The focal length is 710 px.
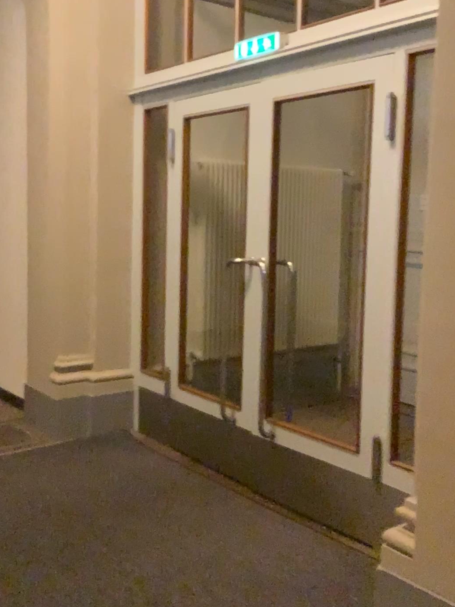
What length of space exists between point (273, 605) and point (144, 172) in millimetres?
2878

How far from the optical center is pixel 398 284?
3.19 metres

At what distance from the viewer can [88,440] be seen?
15.1 feet

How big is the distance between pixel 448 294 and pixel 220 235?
219cm

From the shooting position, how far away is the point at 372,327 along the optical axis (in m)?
3.12

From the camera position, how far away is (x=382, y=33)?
3044mm

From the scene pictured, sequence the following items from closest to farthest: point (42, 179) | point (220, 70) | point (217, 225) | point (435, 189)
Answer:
point (435, 189) → point (220, 70) → point (217, 225) → point (42, 179)

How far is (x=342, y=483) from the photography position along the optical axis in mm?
3351

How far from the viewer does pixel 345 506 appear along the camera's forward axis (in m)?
3.34

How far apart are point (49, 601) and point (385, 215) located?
205 centimetres

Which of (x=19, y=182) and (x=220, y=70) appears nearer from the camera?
(x=220, y=70)

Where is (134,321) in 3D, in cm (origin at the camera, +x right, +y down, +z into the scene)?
(-63, 12, 478)

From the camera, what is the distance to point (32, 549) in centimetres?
311

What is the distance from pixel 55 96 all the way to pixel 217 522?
2.87 meters

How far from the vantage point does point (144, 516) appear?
350cm

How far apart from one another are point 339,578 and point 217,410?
4.56 feet

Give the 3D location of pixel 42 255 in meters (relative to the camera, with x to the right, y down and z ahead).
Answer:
(-1.24, -0.32, 4.72)

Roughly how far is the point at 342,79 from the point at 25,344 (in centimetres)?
283

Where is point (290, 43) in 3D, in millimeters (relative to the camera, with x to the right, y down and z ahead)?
(306, -1271, 3416)

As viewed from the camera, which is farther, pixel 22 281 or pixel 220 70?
pixel 22 281

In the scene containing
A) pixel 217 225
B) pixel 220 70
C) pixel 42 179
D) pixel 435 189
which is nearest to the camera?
pixel 435 189

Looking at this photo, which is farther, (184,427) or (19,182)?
(19,182)

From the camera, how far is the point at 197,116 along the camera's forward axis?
419 centimetres
